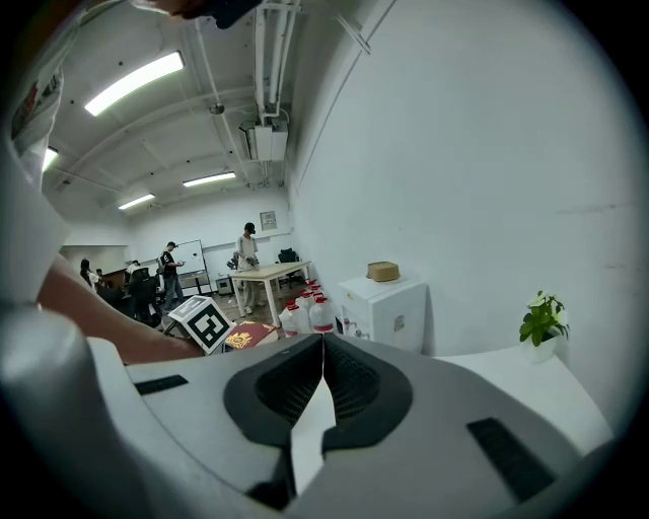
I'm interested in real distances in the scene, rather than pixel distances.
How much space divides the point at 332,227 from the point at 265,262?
356.4cm

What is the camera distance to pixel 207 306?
20.1 cm

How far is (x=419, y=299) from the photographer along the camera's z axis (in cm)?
54.9

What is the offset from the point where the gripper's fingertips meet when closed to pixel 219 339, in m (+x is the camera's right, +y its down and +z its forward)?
(-0.156, 0.077, 0.088)

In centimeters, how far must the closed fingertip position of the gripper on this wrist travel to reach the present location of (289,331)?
155.2

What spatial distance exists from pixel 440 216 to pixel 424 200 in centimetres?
9.5

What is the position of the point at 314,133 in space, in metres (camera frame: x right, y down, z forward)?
(-0.101, -1.388, 1.456)

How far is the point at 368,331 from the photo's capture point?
52.1cm

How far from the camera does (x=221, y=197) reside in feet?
12.918

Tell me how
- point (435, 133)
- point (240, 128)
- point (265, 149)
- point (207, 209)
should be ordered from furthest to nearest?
1. point (207, 209)
2. point (265, 149)
3. point (240, 128)
4. point (435, 133)

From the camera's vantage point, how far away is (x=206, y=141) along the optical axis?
2178 mm

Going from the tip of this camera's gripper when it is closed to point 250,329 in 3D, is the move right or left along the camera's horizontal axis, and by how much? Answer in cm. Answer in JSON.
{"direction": "left", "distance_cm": 23.7}

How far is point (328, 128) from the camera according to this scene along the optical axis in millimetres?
1149

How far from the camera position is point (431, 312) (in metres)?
0.550

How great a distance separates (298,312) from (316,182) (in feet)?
4.847

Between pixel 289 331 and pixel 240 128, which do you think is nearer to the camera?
pixel 289 331

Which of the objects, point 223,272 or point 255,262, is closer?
point 255,262

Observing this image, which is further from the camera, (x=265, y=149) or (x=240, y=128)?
(x=265, y=149)

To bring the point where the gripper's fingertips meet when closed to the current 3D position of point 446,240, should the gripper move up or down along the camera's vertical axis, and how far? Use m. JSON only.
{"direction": "up", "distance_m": 0.106}

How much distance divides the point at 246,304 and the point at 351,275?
7.680 feet

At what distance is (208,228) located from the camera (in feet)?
12.765

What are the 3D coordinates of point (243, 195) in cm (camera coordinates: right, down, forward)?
(-241.8, -183.8, 414.3)

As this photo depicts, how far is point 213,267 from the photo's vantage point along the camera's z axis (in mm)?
4003

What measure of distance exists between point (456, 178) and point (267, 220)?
4.678 m

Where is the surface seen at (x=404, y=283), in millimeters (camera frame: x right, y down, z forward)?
(319, 110, 561)

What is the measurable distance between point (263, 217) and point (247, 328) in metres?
4.467

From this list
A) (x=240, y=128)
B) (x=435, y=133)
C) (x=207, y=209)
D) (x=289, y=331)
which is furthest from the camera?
(x=207, y=209)
